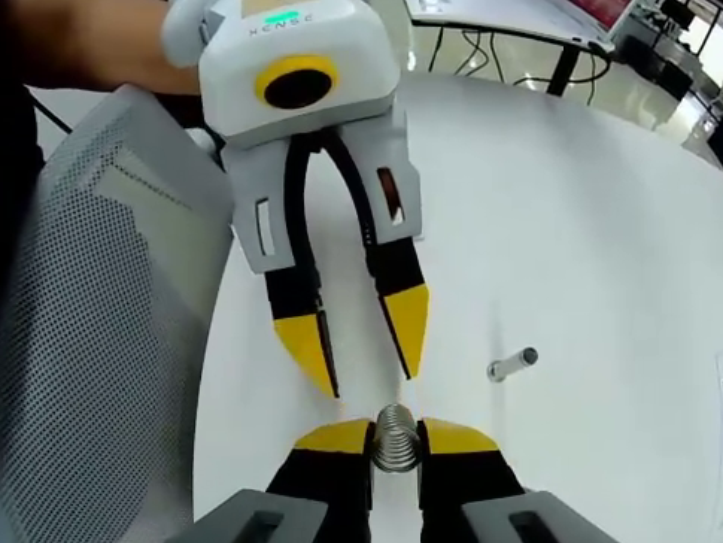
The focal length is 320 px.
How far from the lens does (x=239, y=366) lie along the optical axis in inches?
8.83

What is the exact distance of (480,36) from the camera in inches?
21.61

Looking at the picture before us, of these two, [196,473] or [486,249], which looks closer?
[196,473]

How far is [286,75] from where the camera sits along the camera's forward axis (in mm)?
82

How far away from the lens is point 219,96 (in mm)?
88

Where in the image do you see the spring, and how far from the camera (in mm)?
(397, 440), 99 mm

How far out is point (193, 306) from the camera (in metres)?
0.266

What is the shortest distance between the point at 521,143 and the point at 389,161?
28.9cm

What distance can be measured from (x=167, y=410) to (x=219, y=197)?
204mm

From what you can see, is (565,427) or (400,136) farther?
(565,427)

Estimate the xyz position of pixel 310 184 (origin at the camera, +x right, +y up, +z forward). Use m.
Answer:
(-0.051, 0.087, 0.305)

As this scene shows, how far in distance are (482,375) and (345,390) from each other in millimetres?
101

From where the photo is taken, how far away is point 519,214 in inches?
11.11

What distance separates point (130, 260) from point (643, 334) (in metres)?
0.467

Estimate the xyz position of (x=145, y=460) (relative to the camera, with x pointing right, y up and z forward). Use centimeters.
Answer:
(-18.3, -15.1, 18.1)

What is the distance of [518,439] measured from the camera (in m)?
0.188

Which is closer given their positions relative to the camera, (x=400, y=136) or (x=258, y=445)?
(x=400, y=136)

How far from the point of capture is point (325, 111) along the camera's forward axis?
114mm
